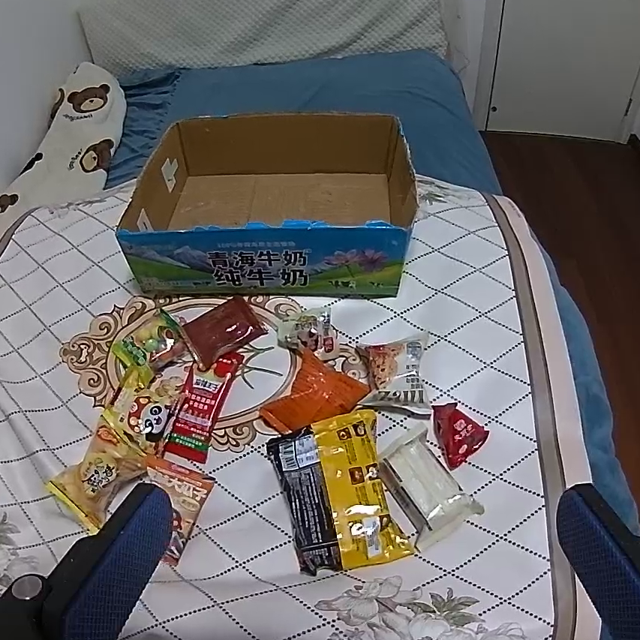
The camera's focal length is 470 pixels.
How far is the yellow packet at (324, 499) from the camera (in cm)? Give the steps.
Real size ≈ 10.1 cm
Edges: (290, 509), (382, 483)
Size in pixels = √((382 - 290)² + (509 - 483)²) = 96 px
Depth = focal length × real size / size in pixels = 470 × 10.1 / 96 = 49.4 cm
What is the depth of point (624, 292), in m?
1.80
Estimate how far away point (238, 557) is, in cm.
45.3
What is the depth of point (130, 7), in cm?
130.3
